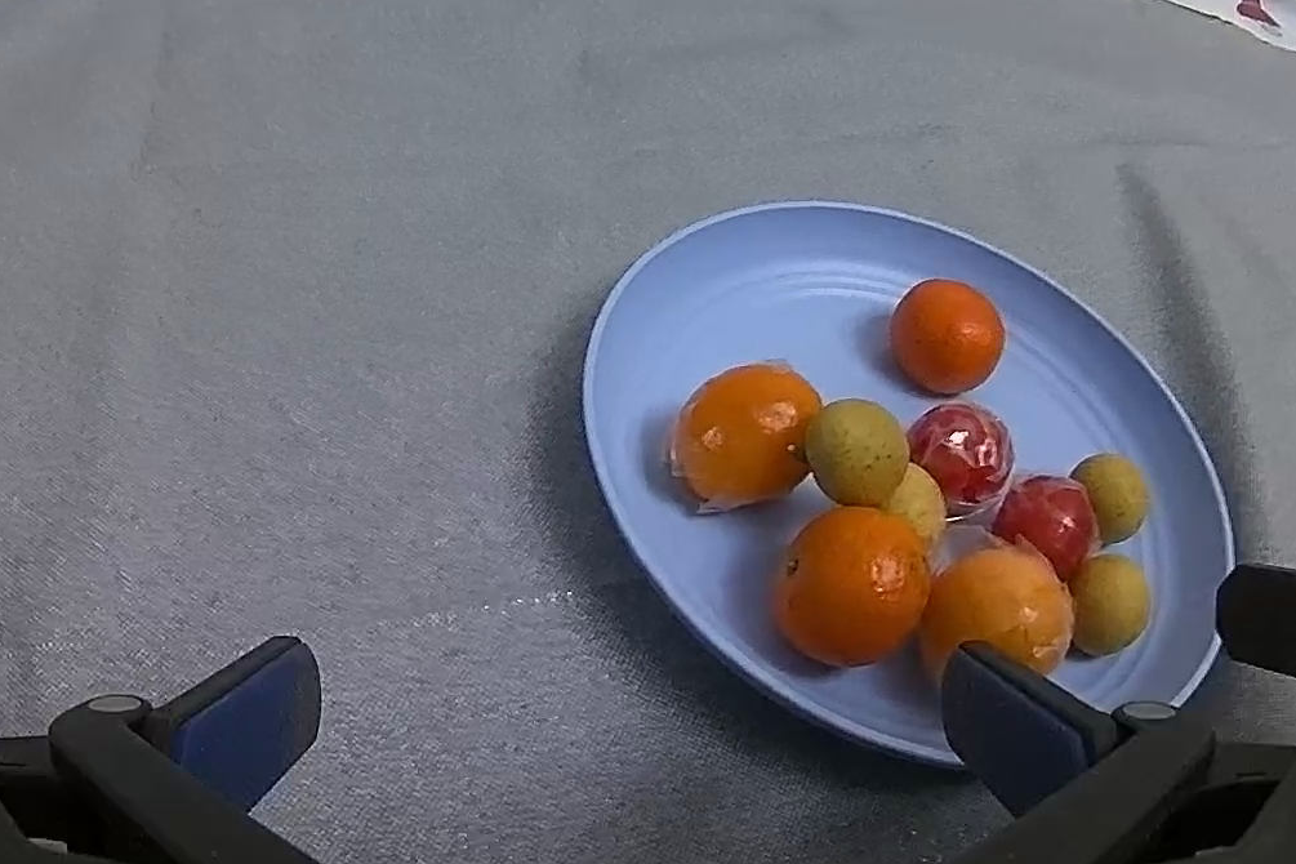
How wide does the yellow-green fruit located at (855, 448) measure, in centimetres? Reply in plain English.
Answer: To fit around the yellow-green fruit located at (855, 448), the fingers should spread 2.6 centimetres.
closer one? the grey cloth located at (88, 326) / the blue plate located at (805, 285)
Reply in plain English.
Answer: In the comparison between the grey cloth located at (88, 326) and the blue plate located at (805, 285), the closer to the camera is the grey cloth.
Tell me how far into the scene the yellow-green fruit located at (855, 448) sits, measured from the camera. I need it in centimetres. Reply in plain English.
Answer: The camera is separated from the yellow-green fruit located at (855, 448) by 22.5 centimetres.
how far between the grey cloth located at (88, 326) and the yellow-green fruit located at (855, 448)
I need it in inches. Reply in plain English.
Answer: A straight line from the grey cloth located at (88, 326) to the yellow-green fruit located at (855, 448) would be 8.7 inches long.
